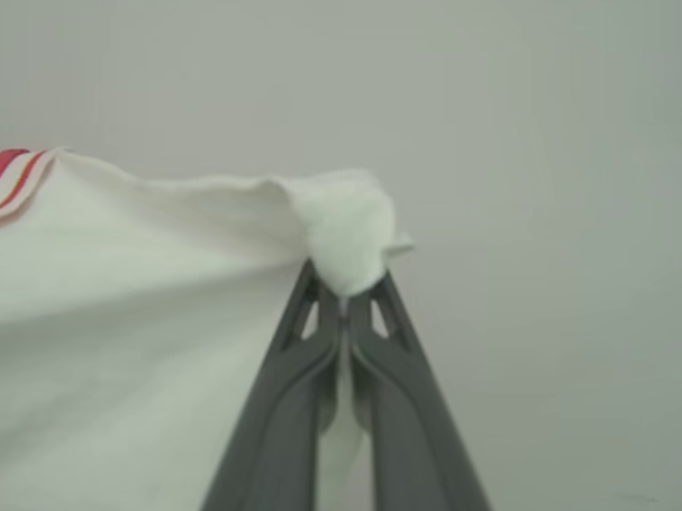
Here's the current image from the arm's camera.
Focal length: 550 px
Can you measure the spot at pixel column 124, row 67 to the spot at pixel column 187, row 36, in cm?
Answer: 4.4 centimeters
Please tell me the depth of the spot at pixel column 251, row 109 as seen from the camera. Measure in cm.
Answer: 34.0 centimeters
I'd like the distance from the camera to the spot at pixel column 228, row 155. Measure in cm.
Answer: 34.9 centimeters
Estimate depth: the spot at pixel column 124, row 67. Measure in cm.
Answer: 33.1 centimeters
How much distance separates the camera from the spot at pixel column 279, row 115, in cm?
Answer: 34.1 centimeters
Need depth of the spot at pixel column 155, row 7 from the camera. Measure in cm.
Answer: 32.0 centimeters
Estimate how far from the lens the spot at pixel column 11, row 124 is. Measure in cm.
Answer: 33.7 centimeters
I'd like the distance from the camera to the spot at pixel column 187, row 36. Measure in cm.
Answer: 32.6 centimeters
